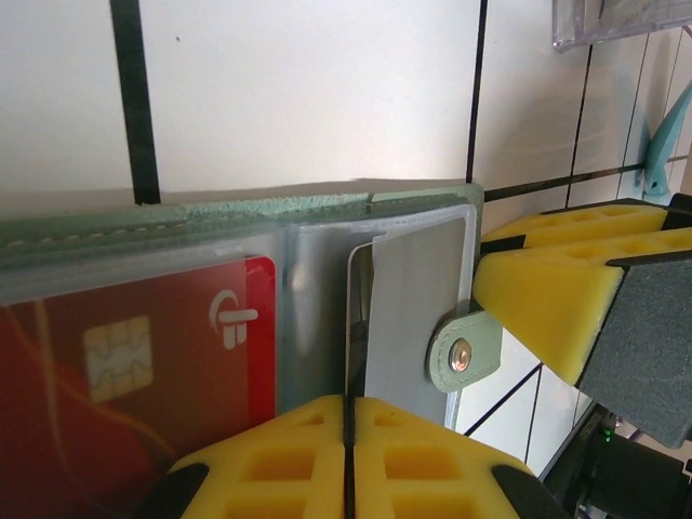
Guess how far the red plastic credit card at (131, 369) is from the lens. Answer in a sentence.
The red plastic credit card at (131, 369) has a depth from the camera of 2.3 inches.

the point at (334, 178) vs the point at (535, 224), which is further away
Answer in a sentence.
Of the pair the point at (334, 178) and the point at (535, 224), the one farther out is the point at (535, 224).

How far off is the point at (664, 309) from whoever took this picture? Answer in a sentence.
Judging by eye, the point at (664, 309) is 4.1 inches from the camera.

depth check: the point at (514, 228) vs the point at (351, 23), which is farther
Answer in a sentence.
Depth comparison of the point at (514, 228) and the point at (351, 23): the farther is the point at (514, 228).

